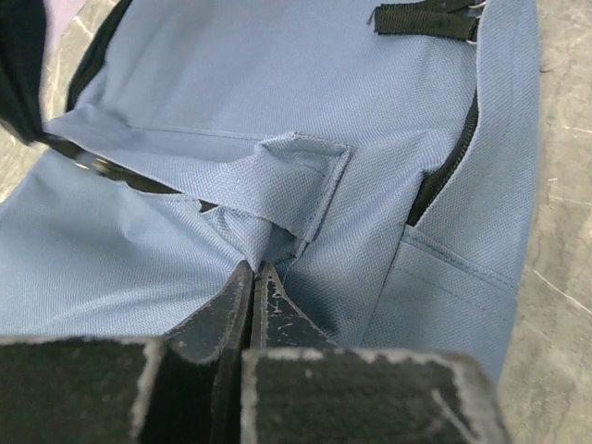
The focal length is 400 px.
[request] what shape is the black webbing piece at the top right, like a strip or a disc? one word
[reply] Strip
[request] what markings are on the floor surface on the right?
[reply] pale, marble-like veins
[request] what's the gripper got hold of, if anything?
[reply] It's pinching a fold of the blue fabric bag.
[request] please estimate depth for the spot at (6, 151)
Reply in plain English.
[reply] The camera's distance to the spot at (6, 151) comes out to 16.9 inches.
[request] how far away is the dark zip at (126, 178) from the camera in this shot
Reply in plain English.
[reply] The z-distance from the camera to the dark zip at (126, 178) is 7.7 inches.
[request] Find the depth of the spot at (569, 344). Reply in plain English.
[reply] The spot at (569, 344) lies at roughly 7.6 inches from the camera.
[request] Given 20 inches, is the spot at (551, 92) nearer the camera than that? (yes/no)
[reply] yes
